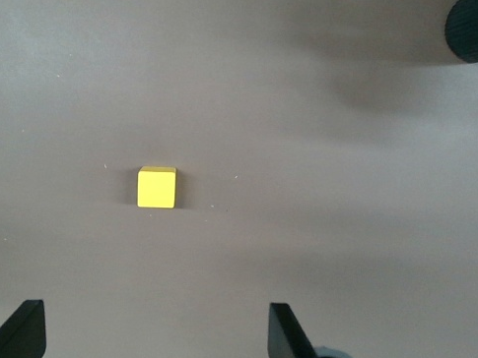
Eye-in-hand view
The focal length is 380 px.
The block at [156, 181] measures 0.048 m across.
